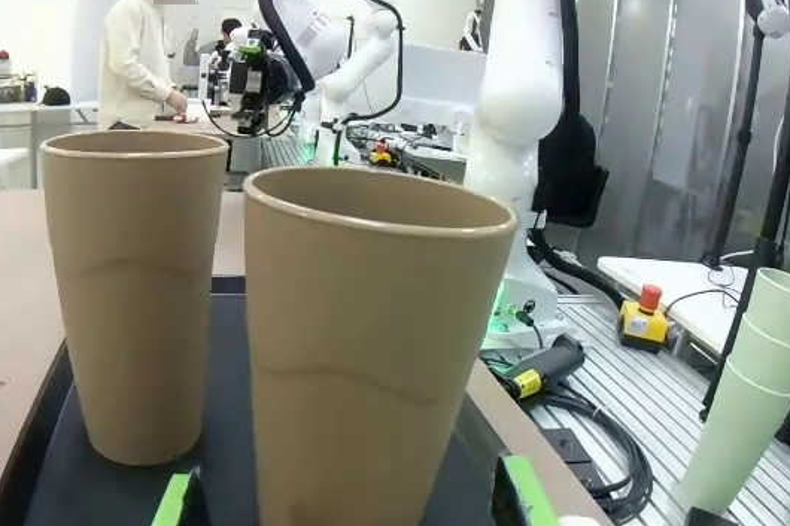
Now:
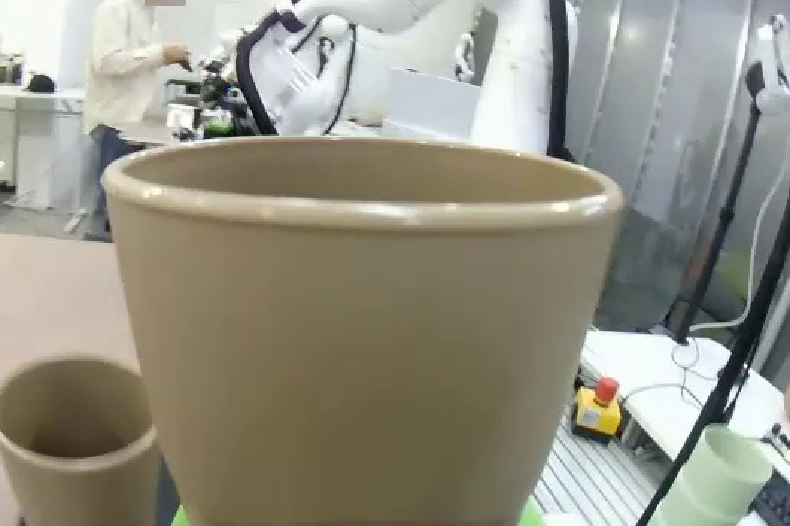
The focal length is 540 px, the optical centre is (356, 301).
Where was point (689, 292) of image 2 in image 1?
[716, 249]
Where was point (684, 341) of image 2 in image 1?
[718, 268]
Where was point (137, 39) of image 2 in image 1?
[150, 39]
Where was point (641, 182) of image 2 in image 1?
[658, 146]
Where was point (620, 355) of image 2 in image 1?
[657, 276]
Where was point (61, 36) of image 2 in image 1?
[72, 50]
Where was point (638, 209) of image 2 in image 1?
[656, 176]
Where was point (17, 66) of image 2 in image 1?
[30, 84]
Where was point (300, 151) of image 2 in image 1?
moved
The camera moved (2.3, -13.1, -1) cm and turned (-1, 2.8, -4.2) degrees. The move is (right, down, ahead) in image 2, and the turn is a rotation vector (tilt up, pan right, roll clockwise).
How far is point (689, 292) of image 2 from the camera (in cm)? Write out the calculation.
Same point in image 1: (716, 249)
Lens distortion: too large to triangulate
Depth by eye ~ 245.9 cm
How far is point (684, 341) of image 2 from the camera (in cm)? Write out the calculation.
Same point in image 1: (718, 268)
Lens distortion: too large to triangulate
Depth by eye ~ 111.1 cm
